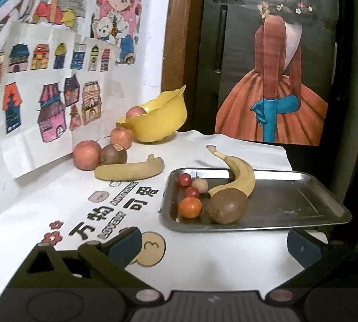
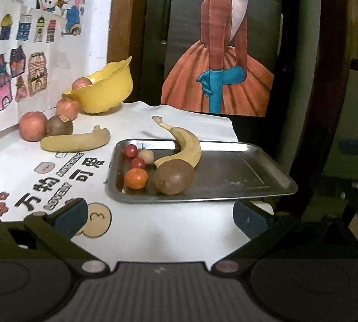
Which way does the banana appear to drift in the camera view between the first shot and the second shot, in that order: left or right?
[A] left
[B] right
A
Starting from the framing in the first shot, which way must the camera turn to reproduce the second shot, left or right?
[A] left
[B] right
B
